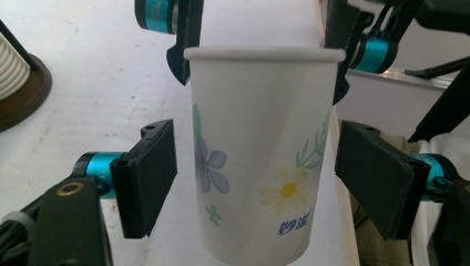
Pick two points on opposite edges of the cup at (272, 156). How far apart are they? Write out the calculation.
Actual span ~ 4.7 cm
Opposite edges: (195, 156), (323, 156)
Span in pixels = 323 - 195 = 128 px
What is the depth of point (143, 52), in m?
0.280
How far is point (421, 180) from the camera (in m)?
0.066
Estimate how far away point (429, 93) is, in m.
1.003
